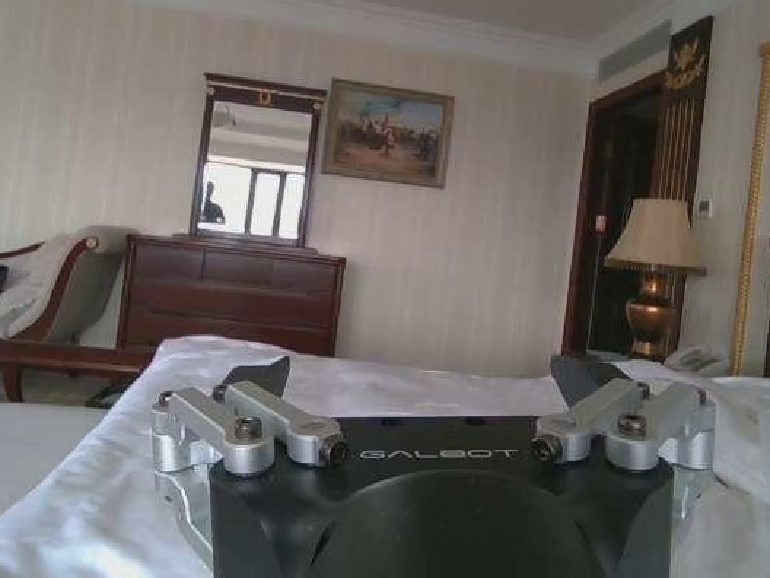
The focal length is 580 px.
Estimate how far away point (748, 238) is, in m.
2.35
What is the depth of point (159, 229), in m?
3.49
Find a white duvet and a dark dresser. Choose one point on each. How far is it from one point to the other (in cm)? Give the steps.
White duvet: pixel (98, 520), depth ~ 64.3 cm
Dark dresser: pixel (188, 285), depth ~ 305.2 cm
Difference across the image ~ 74.3 cm
Depth difference = 305.2 - 64.3 = 240.9 cm
Straight-line distance = sqrt(difference across the image**2 + depth difference**2) = sqrt(74.3**2 + 240.9**2) = 252.1 cm
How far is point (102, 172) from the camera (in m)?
3.44
